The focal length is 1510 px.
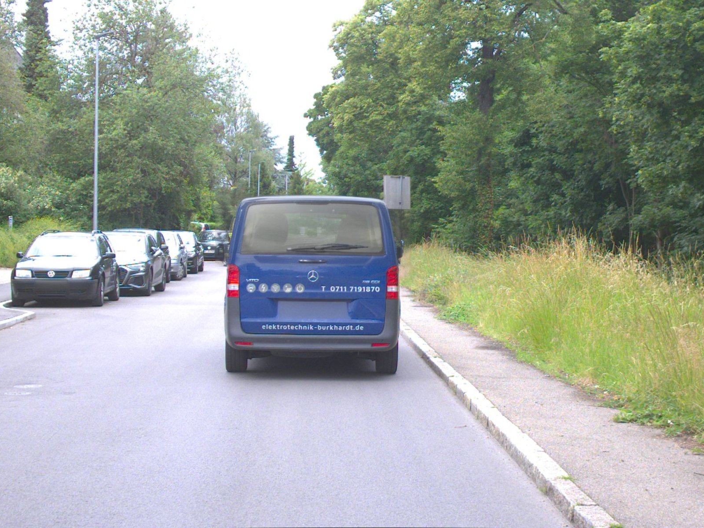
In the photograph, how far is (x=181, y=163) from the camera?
70425mm

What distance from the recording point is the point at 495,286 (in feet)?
91.1

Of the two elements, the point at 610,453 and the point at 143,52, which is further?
the point at 143,52

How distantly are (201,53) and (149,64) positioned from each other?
4324 millimetres

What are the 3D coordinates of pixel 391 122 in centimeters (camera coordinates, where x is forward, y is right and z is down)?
(7745, 202, -725)

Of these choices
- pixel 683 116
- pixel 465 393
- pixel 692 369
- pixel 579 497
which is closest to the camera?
pixel 579 497

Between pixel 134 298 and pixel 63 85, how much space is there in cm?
4293

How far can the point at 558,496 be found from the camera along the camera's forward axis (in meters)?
8.64

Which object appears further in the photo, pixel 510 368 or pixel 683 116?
pixel 683 116

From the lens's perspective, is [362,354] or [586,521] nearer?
[586,521]

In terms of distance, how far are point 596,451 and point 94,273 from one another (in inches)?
769

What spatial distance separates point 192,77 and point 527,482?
201 feet

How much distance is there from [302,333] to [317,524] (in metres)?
7.18

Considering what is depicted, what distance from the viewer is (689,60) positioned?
102 ft

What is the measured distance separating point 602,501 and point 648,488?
706 millimetres

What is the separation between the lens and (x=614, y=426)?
38.5 feet

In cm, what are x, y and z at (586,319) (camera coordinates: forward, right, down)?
(1909, 297, 70)

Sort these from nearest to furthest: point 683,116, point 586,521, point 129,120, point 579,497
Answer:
point 586,521 → point 579,497 → point 683,116 → point 129,120

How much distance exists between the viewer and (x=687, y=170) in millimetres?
32120

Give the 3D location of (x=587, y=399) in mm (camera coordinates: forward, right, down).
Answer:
(13709, 2137, 1226)

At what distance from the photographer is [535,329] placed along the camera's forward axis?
2012cm

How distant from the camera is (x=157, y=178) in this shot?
232ft

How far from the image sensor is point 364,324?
593 inches
